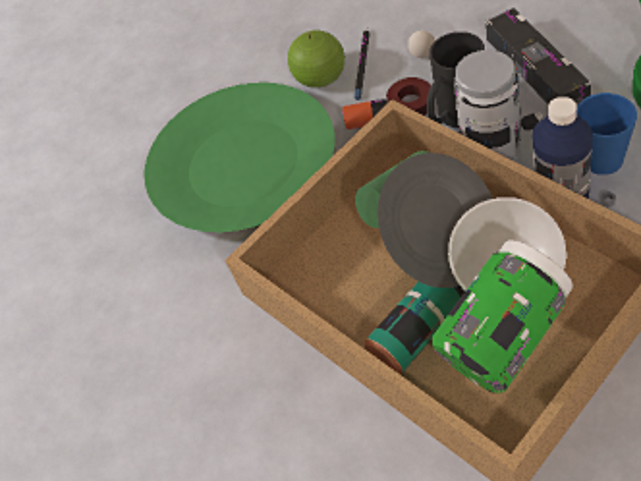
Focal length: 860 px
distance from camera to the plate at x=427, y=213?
~95.2 centimetres

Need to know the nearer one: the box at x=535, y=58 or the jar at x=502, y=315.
the jar

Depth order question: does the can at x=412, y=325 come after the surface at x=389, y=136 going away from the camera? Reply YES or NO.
NO

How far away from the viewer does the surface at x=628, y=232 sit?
~91.2 centimetres

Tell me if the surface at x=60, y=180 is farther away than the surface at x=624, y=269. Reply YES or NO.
YES

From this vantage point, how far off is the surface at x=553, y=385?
~90.3 centimetres

